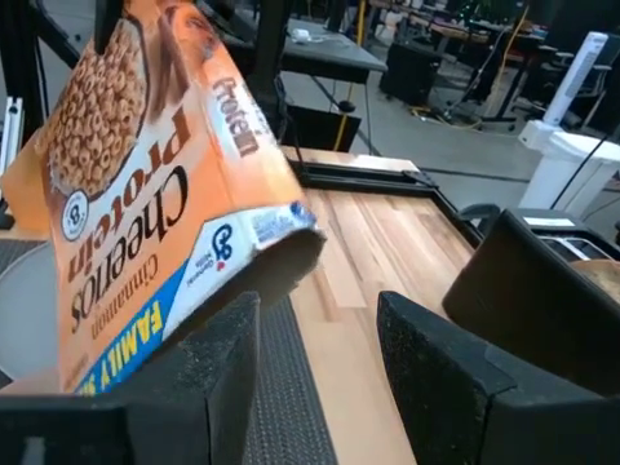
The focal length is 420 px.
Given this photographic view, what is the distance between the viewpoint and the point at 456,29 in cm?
435.9

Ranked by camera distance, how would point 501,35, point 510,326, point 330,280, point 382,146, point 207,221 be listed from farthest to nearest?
point 501,35
point 382,146
point 330,280
point 510,326
point 207,221

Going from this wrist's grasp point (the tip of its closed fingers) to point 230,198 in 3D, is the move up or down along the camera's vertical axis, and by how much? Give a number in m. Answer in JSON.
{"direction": "up", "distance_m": 0.035}

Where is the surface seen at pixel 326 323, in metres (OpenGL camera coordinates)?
(0.019, -0.111, -0.511)

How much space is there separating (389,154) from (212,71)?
3143 millimetres

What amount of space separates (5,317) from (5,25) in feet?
1.304

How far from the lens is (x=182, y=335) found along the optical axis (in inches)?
7.34

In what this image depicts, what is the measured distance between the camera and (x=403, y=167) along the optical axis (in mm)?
956

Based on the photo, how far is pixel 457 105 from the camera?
4.485m

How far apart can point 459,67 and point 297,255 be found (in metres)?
5.385

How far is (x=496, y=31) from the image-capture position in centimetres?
410.4

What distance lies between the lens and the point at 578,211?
8.777 feet

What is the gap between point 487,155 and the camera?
3726mm

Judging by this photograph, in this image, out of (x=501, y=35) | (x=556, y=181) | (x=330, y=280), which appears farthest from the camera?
(x=501, y=35)

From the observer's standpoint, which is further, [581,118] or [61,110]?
[581,118]

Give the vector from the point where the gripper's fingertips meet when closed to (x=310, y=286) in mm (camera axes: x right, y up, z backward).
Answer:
(-4, -53, -451)

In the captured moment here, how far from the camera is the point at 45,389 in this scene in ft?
0.961

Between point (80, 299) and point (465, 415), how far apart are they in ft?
0.863

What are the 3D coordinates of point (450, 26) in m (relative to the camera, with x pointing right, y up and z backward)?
(1.441, 2.131, -4.404)

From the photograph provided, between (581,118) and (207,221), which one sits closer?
(207,221)

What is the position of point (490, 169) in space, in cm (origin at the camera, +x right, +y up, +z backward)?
(145.3, 50.7, -347.4)

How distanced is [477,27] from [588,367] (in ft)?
15.186

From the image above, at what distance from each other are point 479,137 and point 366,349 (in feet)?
13.443

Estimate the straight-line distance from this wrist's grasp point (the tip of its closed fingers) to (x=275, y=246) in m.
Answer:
0.063

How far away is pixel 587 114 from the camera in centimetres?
488.1

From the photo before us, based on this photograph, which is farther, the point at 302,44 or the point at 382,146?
the point at 382,146

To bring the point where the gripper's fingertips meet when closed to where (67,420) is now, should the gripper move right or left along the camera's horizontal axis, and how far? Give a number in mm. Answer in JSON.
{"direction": "left", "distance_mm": 24}
